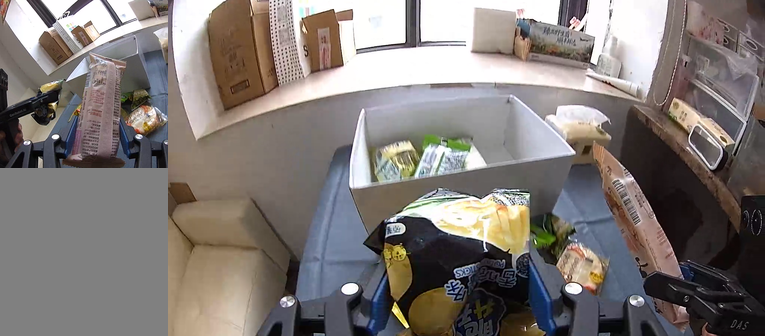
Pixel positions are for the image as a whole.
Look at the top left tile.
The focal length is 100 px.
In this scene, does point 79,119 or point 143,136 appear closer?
point 143,136

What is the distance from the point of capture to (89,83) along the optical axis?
0.419ft

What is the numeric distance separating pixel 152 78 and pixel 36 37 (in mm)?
1181

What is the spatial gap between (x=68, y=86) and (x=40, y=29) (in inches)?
34.50

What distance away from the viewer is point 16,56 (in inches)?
42.94

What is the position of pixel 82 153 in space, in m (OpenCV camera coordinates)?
(-0.004, 0.063, 0.074)

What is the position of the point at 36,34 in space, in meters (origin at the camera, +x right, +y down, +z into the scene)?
(-0.577, -0.584, 0.976)

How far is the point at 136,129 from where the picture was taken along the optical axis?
0.18 m

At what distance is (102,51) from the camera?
1.490 ft

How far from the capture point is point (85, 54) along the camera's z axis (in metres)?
0.62

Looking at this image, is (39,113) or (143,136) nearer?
(143,136)

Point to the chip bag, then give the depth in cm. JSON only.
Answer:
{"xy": [49, 87], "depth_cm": 21.1}

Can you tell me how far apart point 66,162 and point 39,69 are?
110.6 cm

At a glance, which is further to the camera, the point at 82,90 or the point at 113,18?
the point at 113,18

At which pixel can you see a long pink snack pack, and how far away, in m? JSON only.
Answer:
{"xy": [101, 109], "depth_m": 0.097}

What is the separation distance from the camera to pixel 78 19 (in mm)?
1006

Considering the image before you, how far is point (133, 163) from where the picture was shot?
131 mm

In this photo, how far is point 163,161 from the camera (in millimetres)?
36

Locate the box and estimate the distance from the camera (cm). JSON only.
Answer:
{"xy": [130, 77], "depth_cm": 26.0}

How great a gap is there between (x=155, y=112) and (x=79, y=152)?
0.620 feet
